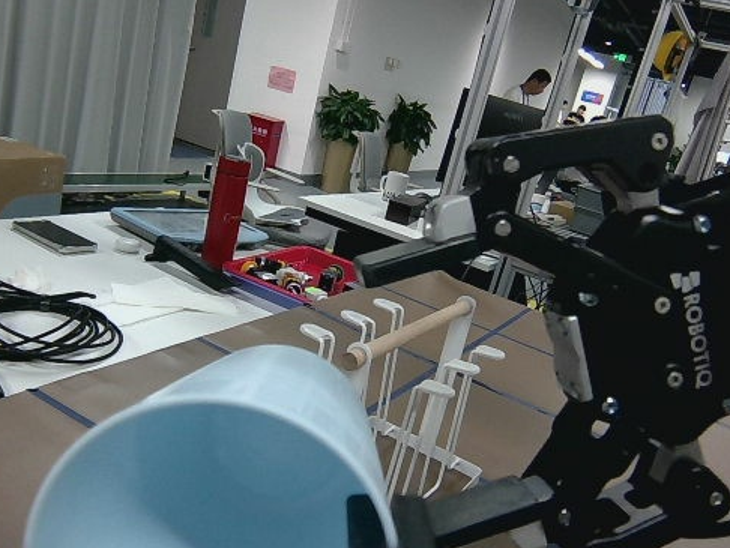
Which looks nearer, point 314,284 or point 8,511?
point 8,511

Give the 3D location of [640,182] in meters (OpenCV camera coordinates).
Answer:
(0.086, -0.029, 0.222)

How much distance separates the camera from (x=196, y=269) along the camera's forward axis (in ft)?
4.226

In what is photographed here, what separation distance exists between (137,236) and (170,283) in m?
0.241

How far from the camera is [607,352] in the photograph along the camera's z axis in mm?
223

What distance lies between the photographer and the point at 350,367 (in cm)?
48.7

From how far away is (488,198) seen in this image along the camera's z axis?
8.27 inches

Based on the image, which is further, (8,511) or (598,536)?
(8,511)

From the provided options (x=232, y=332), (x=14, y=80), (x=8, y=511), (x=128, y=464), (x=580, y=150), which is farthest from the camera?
(x=14, y=80)

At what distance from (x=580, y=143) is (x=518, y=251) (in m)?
0.037

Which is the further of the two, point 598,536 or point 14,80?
point 14,80

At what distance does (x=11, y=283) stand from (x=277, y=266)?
1.575ft

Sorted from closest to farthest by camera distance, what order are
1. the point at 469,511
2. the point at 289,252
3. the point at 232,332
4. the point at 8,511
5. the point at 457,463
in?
the point at 469,511
the point at 8,511
the point at 457,463
the point at 232,332
the point at 289,252

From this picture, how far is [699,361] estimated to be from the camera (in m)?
0.228

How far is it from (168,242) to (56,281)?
0.266 m

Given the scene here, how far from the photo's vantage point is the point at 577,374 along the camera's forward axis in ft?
0.734

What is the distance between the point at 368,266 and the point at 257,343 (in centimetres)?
71.7

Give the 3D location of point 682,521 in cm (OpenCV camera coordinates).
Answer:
(10.7, 8.4, 23.7)

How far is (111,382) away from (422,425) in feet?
1.069

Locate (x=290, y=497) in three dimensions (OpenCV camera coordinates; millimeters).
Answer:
(-22, 68, 208)

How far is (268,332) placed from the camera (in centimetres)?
94.2

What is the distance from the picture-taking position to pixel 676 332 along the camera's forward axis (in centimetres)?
22.5

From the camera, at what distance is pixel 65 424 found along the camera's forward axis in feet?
2.040
